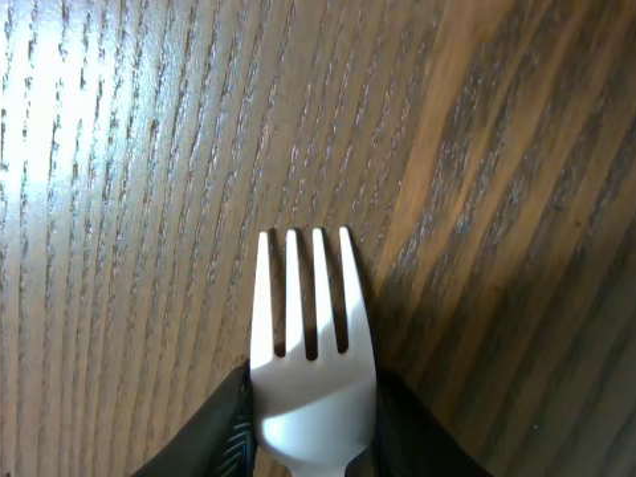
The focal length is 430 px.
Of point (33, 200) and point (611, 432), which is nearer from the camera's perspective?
point (33, 200)

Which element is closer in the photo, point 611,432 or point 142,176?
point 142,176

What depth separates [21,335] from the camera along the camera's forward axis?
0.303 feet

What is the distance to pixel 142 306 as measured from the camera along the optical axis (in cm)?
9.0

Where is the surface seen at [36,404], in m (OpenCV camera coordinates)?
(-0.066, 0.039, 0.098)

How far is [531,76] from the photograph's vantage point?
76 mm

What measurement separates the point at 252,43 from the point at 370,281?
1.96 inches

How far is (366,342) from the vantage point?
8.5cm

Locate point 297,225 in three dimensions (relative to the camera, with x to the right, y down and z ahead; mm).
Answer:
(-4, -2, 84)

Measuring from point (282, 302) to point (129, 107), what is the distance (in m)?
0.047

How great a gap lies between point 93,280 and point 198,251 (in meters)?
0.023

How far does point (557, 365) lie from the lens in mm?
95

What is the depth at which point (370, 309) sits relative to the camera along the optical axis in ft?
0.294

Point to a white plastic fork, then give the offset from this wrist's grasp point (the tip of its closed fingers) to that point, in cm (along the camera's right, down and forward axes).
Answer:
(314, 400), offset (0.2, -0.2, -1.2)

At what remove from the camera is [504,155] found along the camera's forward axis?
0.080 metres

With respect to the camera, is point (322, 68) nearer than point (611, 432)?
Yes

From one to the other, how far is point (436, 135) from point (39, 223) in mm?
78

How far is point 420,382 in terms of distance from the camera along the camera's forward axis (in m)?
0.096
